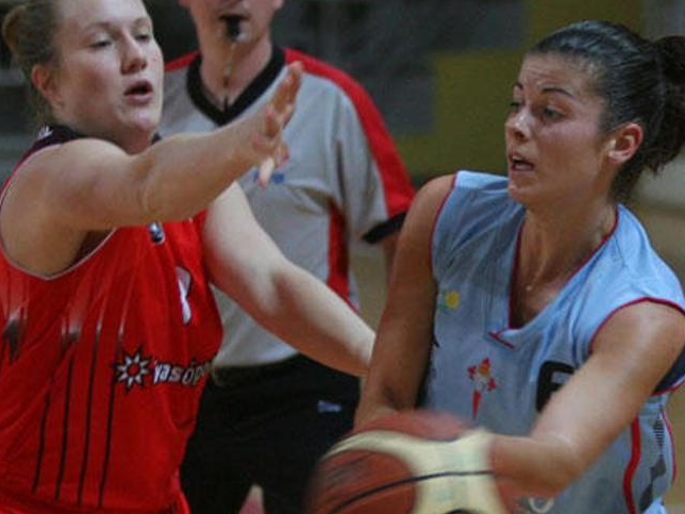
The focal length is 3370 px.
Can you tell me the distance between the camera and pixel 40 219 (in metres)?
5.56

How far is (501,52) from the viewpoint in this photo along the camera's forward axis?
31.0 m

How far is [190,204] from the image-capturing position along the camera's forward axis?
5226 millimetres

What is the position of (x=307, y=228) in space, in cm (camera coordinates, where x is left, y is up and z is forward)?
(9, 7, 870)

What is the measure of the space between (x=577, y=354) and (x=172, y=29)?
92.8 ft

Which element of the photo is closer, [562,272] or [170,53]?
[562,272]

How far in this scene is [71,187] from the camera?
212 inches

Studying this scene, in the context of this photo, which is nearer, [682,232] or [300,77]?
[300,77]

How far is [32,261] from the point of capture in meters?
5.73

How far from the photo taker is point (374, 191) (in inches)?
345

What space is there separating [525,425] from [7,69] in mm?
27143

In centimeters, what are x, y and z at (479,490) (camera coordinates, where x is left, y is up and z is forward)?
(-19, -33, 479)

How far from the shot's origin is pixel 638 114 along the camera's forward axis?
5.61 metres

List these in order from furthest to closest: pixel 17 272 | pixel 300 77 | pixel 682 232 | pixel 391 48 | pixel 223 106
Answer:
pixel 391 48
pixel 682 232
pixel 223 106
pixel 17 272
pixel 300 77

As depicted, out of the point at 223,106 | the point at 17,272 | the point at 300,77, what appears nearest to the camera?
the point at 300,77

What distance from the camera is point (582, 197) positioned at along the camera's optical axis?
5597mm

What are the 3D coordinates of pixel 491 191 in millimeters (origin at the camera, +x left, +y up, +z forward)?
(-259, 114, 5837)

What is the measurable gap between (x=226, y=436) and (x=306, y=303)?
1739 mm

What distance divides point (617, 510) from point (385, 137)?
3368 millimetres

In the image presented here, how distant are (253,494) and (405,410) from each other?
616cm

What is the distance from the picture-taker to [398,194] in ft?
28.8

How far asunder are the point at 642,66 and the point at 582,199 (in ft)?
0.80

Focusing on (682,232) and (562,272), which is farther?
(682,232)
